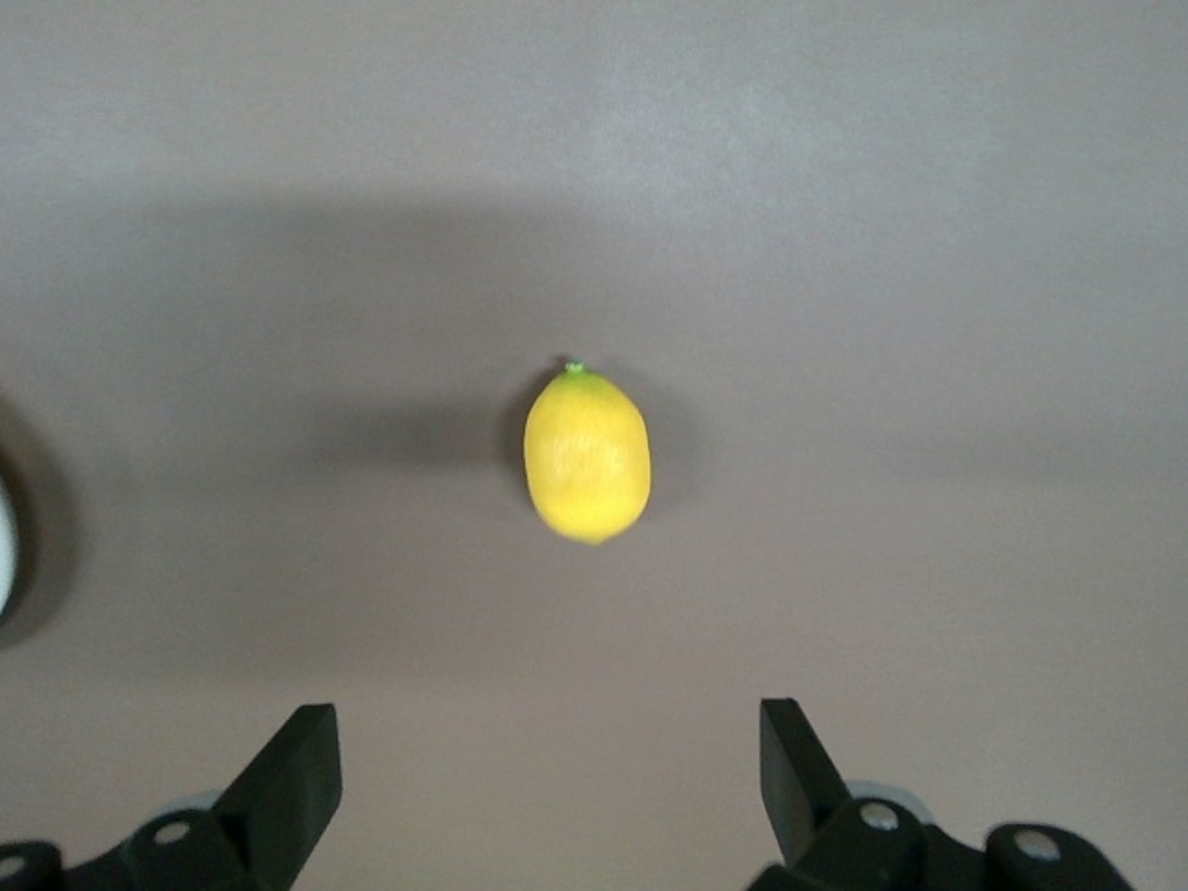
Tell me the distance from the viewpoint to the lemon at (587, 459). Roughly 329 mm
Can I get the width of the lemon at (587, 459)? Roughly 59 mm
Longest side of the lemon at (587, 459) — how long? Roughly 83 mm
